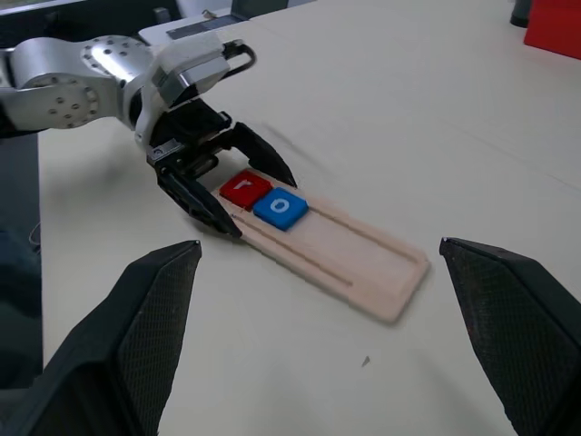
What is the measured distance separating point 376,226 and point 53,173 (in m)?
0.324

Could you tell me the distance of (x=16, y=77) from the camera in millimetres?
266

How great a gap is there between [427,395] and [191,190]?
7.75 inches

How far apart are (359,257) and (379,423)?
102 mm

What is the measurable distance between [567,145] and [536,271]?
0.332m

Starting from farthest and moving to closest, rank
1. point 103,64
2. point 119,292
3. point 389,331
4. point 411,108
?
point 411,108, point 103,64, point 389,331, point 119,292

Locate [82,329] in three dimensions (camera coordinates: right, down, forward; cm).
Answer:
(-3.5, 1.9, 6.1)

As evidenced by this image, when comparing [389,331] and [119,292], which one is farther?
[389,331]

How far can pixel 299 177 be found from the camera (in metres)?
0.321

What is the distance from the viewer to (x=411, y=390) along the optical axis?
0.592 feet

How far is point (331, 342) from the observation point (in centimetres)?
20.8

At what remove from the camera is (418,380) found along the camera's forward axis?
18.3 centimetres

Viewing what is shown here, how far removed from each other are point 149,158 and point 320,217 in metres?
0.138

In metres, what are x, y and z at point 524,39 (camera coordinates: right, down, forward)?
(0.330, -0.247, 0.489)

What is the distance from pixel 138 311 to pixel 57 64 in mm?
281

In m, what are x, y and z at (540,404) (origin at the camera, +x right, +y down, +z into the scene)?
(0.046, 0.034, 0.064)

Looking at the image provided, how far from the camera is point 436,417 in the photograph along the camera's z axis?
169 mm

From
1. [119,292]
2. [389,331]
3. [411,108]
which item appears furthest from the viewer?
[411,108]

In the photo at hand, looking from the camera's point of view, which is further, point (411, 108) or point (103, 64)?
point (411, 108)

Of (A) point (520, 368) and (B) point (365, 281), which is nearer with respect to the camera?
(A) point (520, 368)

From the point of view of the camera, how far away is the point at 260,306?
232 millimetres

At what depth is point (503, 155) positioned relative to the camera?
1.052 ft

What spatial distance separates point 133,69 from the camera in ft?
0.938
